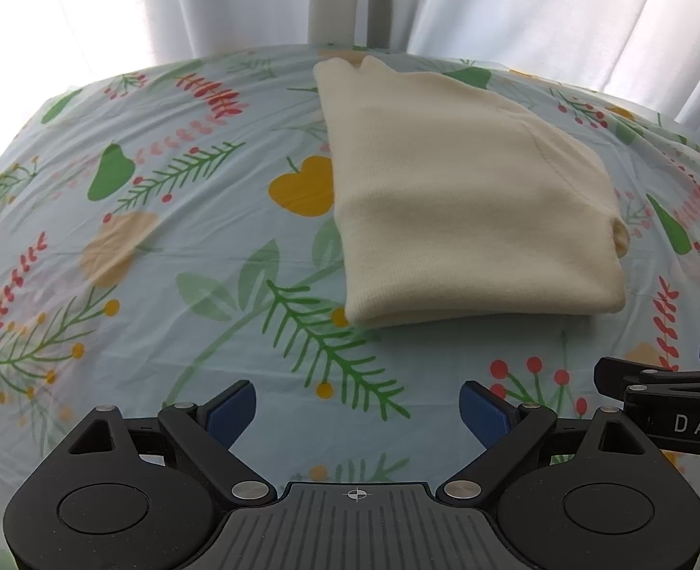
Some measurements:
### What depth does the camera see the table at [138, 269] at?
238 millimeters.

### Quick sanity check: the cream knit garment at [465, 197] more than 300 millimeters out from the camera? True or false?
False.

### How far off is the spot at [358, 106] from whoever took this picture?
256 millimeters.

